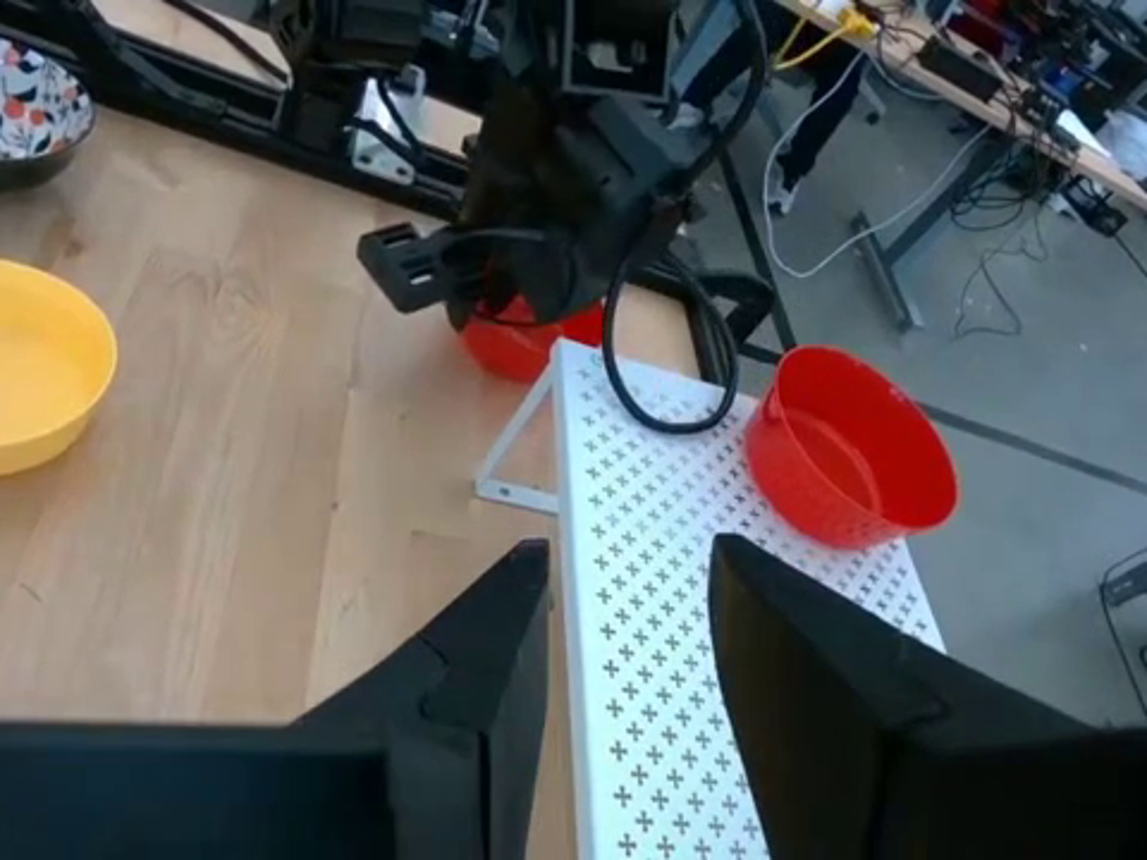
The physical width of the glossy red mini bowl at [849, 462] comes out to 10.8 cm.
